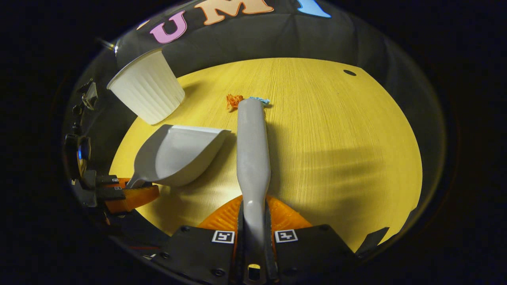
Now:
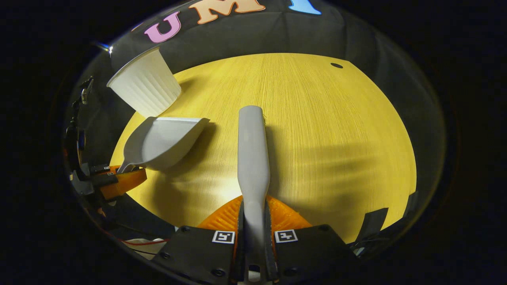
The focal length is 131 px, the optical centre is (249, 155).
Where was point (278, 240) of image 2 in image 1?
on the gripper
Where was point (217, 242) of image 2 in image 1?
on the gripper
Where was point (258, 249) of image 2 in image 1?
on the gripper
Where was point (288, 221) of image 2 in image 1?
on the gripper
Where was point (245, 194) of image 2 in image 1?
on the gripper
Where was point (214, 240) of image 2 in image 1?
on the gripper
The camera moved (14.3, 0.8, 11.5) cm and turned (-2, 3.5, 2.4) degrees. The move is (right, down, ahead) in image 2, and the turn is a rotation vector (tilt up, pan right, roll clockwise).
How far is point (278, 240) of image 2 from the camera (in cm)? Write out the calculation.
Same point in image 1: it moves with the camera, so can't triangulate
Depth by eye ≈ 6.3 cm
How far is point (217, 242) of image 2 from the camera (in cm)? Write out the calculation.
Same point in image 1: it moves with the camera, so can't triangulate
Depth by eye ≈ 6.2 cm
